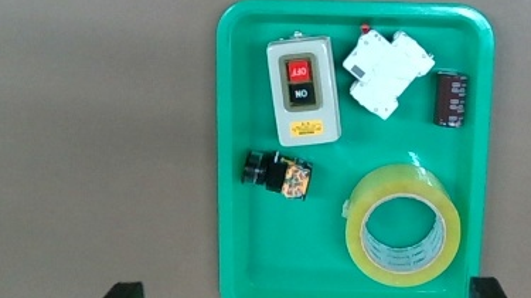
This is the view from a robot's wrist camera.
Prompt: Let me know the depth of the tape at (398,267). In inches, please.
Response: around 21.3 in

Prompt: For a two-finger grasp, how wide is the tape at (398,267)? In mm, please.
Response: around 107 mm

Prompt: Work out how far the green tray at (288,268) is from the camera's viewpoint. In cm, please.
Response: around 58.7 cm

